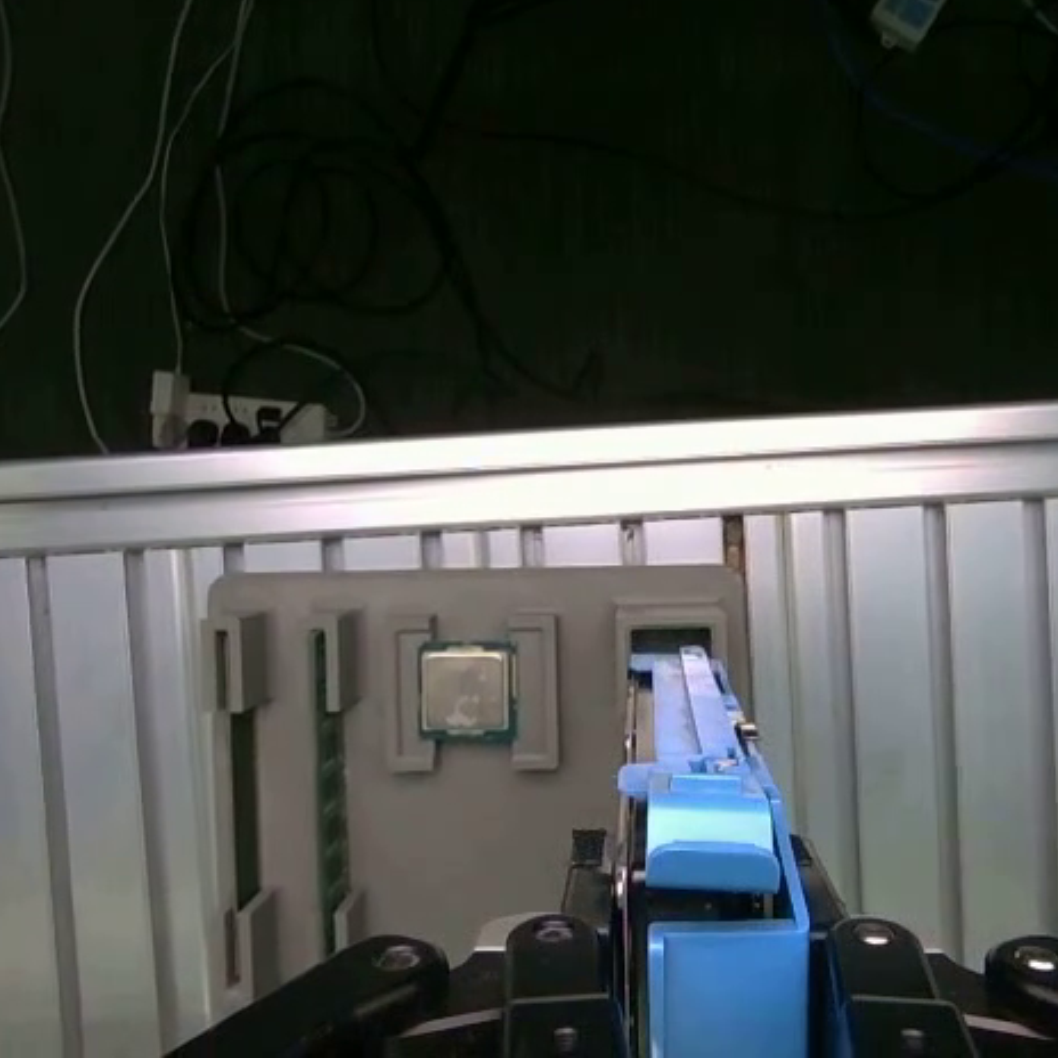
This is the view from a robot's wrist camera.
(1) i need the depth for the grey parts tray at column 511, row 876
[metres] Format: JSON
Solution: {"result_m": 0.353}
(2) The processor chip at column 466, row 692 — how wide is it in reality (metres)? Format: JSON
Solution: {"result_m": 0.035}
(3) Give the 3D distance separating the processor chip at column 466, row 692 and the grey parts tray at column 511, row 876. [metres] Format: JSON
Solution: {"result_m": 0.078}
